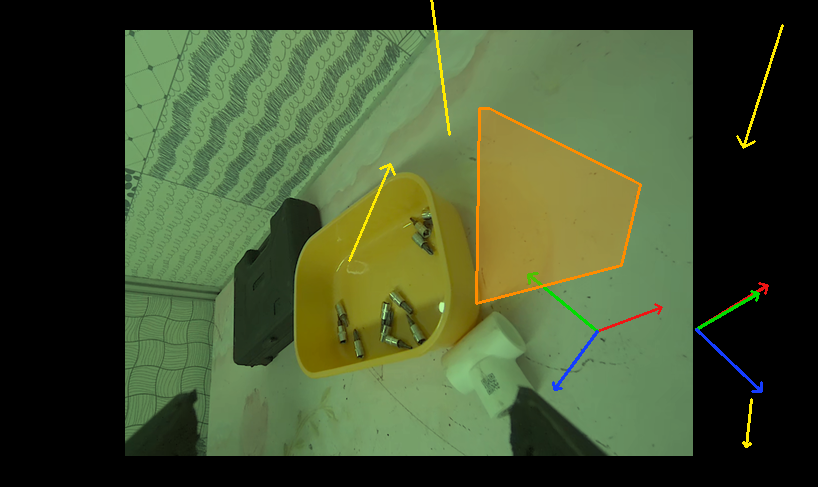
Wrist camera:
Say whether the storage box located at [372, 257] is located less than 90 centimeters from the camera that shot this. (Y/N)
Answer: Y
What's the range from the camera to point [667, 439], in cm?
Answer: 23.3 centimeters
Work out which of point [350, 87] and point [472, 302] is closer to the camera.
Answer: point [472, 302]
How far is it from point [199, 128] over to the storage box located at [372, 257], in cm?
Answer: 34.3 centimeters
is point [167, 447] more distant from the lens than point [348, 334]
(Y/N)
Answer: N
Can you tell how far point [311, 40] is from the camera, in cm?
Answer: 42.1 centimeters
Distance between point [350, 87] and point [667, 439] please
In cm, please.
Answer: 49.0 centimeters
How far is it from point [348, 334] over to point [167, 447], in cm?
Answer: 37.0 centimeters
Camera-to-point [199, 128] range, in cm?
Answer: 47.1 centimeters
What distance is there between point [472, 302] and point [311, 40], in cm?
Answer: 37.5 centimeters
